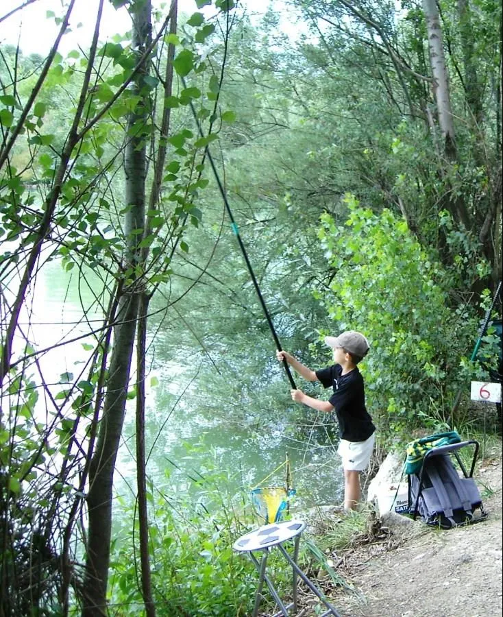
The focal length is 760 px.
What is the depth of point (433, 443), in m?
2.98
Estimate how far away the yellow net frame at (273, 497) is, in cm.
328.9
